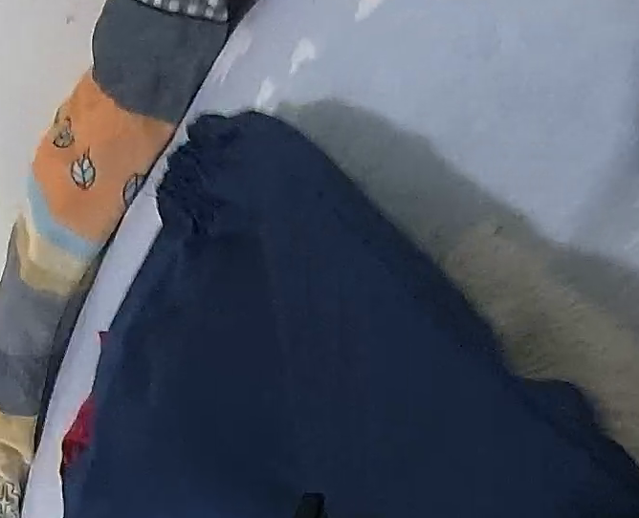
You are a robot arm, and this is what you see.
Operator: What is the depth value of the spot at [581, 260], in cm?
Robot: Roughly 11.9 centimetres from the viewpoint.
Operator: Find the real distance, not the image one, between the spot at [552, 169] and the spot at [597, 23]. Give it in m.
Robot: Approximately 0.048 metres.
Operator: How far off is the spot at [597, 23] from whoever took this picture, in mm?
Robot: Maybe 140 millimetres.
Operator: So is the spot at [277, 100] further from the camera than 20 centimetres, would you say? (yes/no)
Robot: Yes
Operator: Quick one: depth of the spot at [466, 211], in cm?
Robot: Around 15.8 centimetres.
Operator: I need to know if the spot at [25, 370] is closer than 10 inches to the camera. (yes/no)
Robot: No
